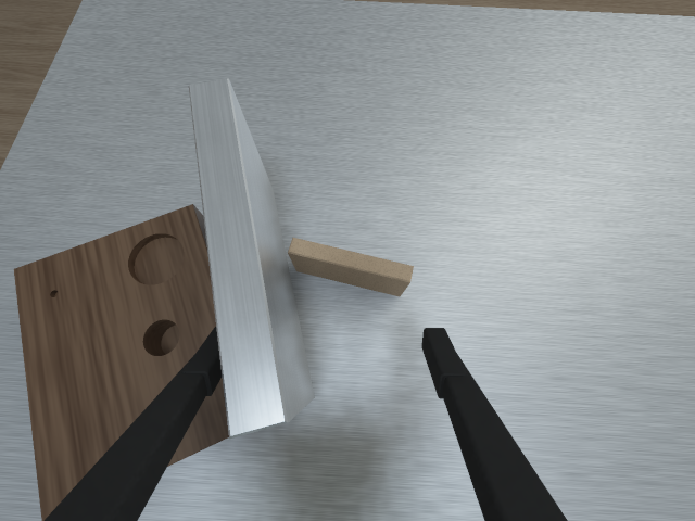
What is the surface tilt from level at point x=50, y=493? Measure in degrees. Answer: 0 degrees.
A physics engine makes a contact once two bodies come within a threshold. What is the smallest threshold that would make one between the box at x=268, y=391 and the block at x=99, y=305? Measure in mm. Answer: 6 mm.
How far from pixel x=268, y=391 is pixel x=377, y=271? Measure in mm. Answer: 97 mm.
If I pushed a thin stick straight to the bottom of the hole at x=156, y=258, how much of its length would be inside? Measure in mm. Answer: 6 mm.
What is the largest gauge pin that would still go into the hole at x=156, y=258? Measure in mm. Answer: 33 mm.
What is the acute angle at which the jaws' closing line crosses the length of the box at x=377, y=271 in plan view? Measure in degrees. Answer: 14 degrees.
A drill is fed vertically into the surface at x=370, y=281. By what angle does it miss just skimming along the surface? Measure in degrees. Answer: 0 degrees.
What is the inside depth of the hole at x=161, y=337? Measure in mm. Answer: 19 mm.
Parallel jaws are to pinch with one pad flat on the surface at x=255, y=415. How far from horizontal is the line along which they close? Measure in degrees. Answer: 90 degrees.
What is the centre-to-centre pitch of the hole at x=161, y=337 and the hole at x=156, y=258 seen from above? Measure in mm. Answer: 48 mm.
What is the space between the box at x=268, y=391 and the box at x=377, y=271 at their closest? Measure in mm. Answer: 5 mm.
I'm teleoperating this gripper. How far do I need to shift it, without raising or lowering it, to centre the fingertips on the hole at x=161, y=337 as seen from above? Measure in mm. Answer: 96 mm.
